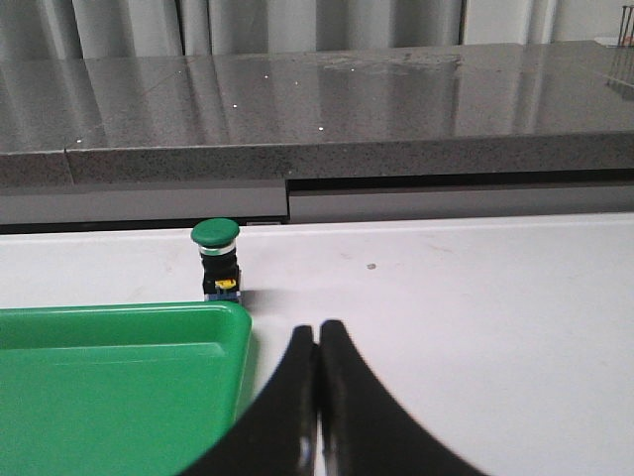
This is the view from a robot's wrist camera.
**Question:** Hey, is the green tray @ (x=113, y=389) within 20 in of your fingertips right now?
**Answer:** yes

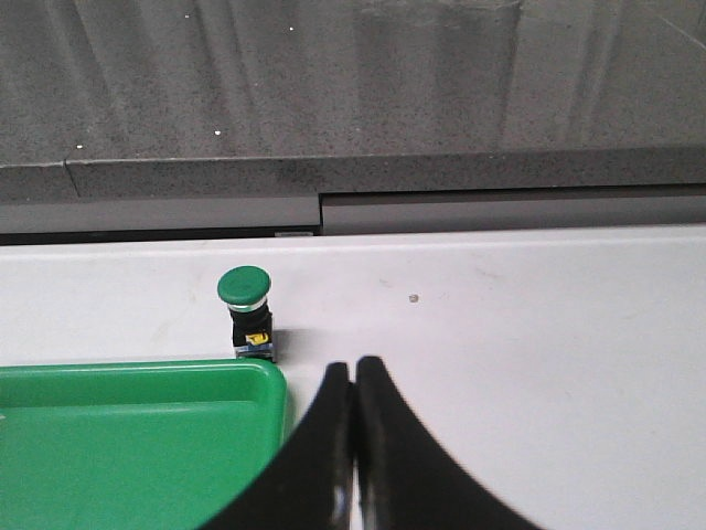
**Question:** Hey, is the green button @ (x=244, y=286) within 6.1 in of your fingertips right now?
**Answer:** no

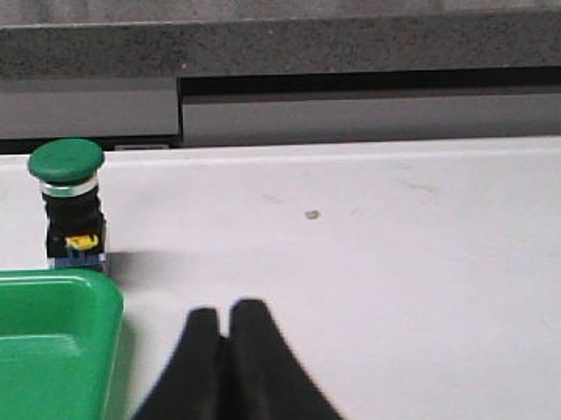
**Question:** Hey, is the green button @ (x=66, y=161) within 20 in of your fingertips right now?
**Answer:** yes

